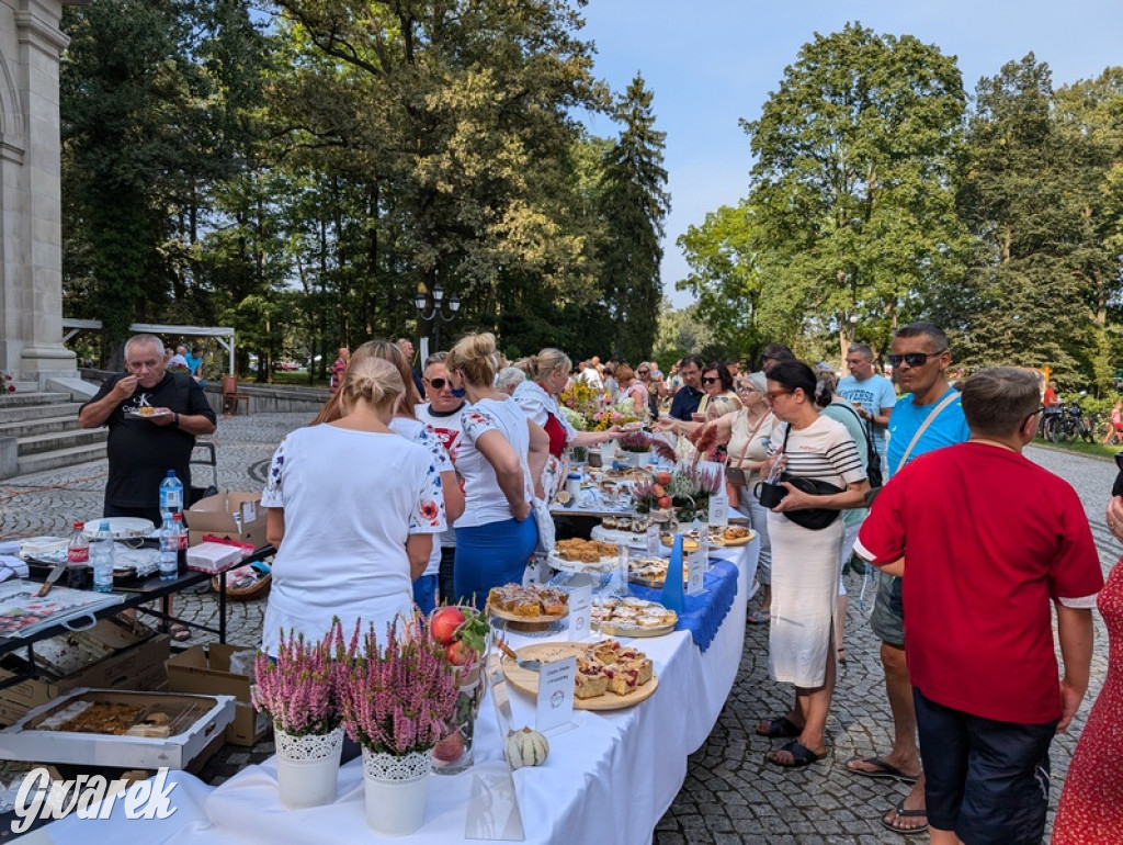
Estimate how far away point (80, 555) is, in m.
2.967
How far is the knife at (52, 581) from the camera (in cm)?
283.4
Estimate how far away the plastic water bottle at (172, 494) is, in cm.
357.4
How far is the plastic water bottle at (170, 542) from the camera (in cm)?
310.4
